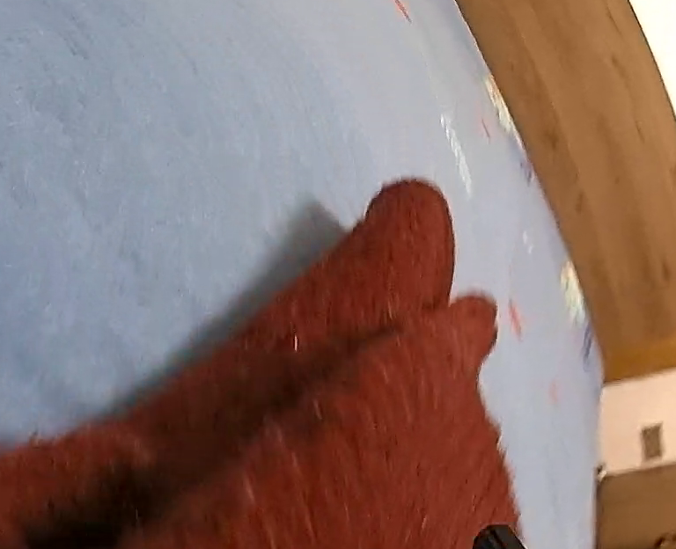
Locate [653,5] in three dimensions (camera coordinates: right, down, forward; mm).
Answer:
(1017, -919, 1388)

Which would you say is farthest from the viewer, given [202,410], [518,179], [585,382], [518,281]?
[585,382]

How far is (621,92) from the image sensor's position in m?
1.498

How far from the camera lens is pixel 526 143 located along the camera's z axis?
165.9cm

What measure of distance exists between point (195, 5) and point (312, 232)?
104 millimetres

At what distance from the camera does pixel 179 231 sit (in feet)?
0.486

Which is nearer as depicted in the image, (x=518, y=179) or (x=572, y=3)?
(x=518, y=179)

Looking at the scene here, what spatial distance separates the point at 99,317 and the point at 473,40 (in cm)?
134.9

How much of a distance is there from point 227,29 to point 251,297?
0.119 metres

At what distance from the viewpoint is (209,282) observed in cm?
15.4

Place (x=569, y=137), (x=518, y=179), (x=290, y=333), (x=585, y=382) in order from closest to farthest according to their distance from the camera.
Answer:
(x=290, y=333), (x=518, y=179), (x=585, y=382), (x=569, y=137)

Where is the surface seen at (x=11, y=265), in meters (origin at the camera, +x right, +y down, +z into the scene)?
(-0.066, -0.005, 0.097)

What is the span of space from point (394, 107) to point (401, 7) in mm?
255

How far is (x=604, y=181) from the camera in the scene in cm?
162.0

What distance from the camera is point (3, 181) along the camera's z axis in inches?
4.02

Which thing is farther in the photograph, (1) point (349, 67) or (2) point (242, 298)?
(1) point (349, 67)

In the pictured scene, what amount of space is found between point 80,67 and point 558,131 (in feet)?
5.645

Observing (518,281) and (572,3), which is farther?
(572,3)

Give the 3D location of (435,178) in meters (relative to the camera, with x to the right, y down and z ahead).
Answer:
(0.075, -0.076, 0.413)

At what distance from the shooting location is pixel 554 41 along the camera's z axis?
1508 mm

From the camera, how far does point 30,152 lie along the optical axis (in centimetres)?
11.1

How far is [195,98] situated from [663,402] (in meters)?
2.246

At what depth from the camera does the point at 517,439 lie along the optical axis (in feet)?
1.464
